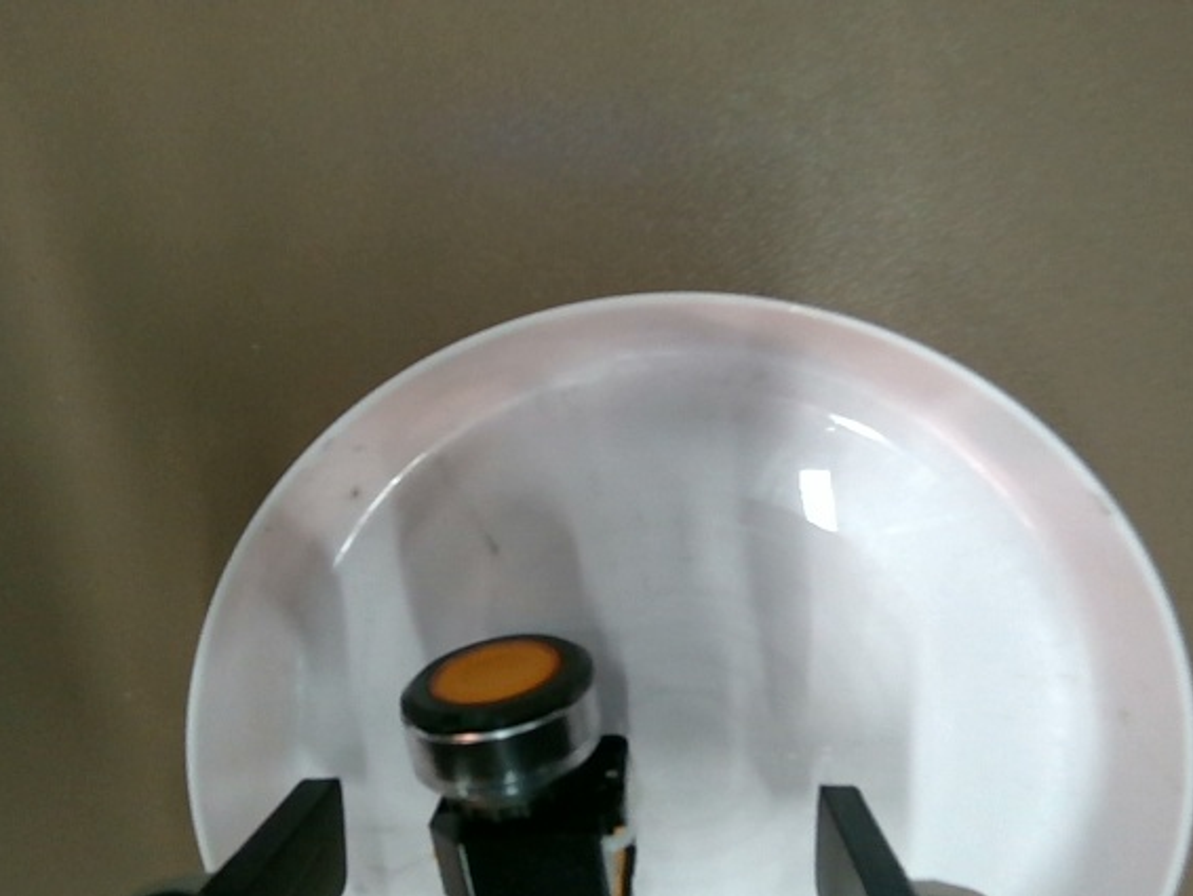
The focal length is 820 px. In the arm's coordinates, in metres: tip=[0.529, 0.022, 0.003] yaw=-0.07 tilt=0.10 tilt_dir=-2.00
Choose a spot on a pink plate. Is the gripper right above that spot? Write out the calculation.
Pink plate: at (911, 547)
Where the gripper would land: (588, 806)
Error right in the picture ≈ 0.061 m
Error up in the picture ≈ 0.053 m
Picture right, in the arm's axes = (cos(yaw), sin(yaw)) = (cos(-0.07), sin(-0.07)) = (0.998, -0.070)
Picture up, in the arm's axes = (-sin(yaw), cos(yaw)) = (0.070, 0.998)
Move = error right × picture right + error up × picture up = 0.061 × (0.998, -0.070) + 0.053 × (0.070, 0.998) = (0.065, 0.049) m
Target = tip + move = (0.529, 0.022) + (0.065, 0.049) = (0.594, 0.071) m
Distance to move = √(0.065² + 0.049²) = 0.081 m
Lined up (within 0.02 m)? 0.081 ≥ 0.02, so no
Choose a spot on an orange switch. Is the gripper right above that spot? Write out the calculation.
Orange switch: at (513, 812)
Where the gripper would land: (588, 806)
Error right in the picture ≈ -0.011 m
Error up in the picture ≈ 0.013 m
Picture right, in the arm's axes = (cos(yaw), sin(yaw)) = (cos(-0.07), sin(-0.07)) = (0.998, -0.070)
Picture up, in the arm's axes = (-sin(yaw), cos(yaw)) = (0.070, 0.998)
Move = error right × picture right + error up × picture up = -0.011 × (0.998, -0.070) + 0.013 × (0.070, 0.998) = (-0.010, 0.014) m
Target = tip + move = (0.529, 0.022) + (-0.010, 0.014) = (0.519, 0.036) m
Distance to move = √((-0.010)² + 0.014²) = 0.017 m
Lined up (within 0.02 m)? 0.017 < 0.02, so yes
